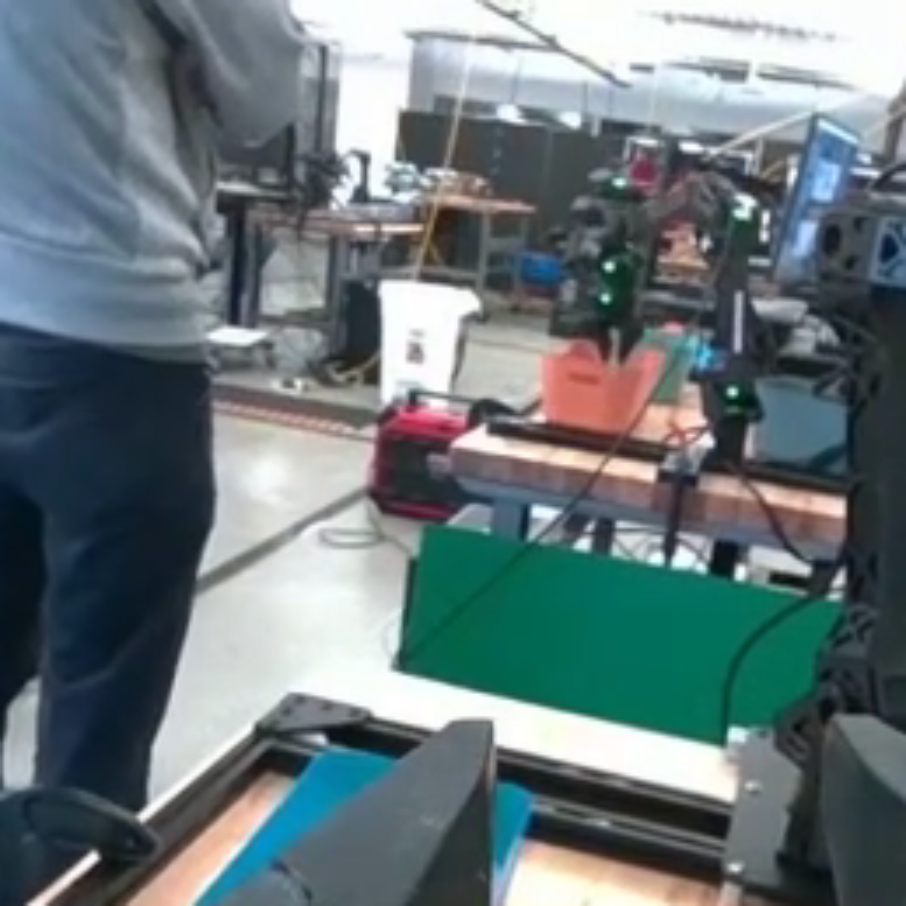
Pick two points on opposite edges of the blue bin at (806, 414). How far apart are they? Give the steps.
Physical size ≈ 14.3 cm
Edge pixels: (796, 466), (807, 379)
Size in pixels = √((807 − 796)² + (466 − 379)²) = 88 px
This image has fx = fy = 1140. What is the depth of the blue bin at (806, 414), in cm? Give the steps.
Distance from the camera = focal length × physical size / size in pixels = 1140 × 14.3 / 88 = 185.2 cm
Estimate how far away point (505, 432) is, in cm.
189.0
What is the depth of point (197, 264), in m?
1.240
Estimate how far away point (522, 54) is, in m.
5.140
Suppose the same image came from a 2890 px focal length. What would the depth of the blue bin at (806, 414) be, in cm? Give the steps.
Distance from the camera = focal length × physical size / size in pixels = 2890 × 14.3 / 88 = 469.6 cm
